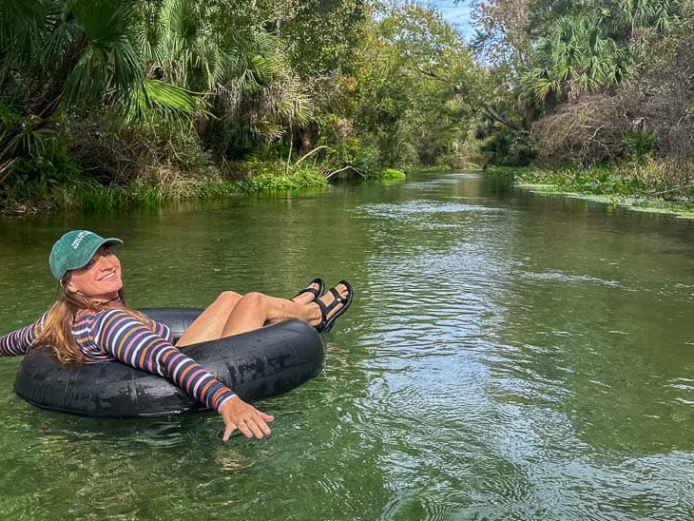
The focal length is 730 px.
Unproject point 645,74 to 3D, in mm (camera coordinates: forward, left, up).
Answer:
(17188, -7028, 4386)

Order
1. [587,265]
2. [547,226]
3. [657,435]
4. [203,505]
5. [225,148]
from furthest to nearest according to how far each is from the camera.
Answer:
[225,148]
[547,226]
[587,265]
[657,435]
[203,505]

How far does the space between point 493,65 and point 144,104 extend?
2534cm

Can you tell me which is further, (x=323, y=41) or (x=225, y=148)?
(x=225, y=148)

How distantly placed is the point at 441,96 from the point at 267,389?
4043cm

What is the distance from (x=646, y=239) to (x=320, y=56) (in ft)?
25.0

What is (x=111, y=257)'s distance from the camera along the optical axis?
10.4 feet

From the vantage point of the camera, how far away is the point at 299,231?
10.5 m

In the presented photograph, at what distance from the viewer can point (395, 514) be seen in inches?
99.4

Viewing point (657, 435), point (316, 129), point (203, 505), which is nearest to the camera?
point (203, 505)

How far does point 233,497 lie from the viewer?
260 centimetres

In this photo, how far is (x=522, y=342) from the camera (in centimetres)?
477

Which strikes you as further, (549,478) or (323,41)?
(323,41)

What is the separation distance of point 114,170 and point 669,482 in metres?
14.2

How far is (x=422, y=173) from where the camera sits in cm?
4543

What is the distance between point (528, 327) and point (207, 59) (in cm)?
1340

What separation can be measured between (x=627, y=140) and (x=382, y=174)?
11993 mm

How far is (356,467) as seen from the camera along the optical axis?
114 inches

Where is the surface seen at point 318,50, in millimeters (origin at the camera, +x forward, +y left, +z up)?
(14355, 581, 4195)

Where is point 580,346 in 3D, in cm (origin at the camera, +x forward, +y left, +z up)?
(468, -145, -53)

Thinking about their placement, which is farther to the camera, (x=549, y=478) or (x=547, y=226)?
(x=547, y=226)

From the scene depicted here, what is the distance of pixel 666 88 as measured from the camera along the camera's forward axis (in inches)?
535

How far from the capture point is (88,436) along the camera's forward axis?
3.07 m
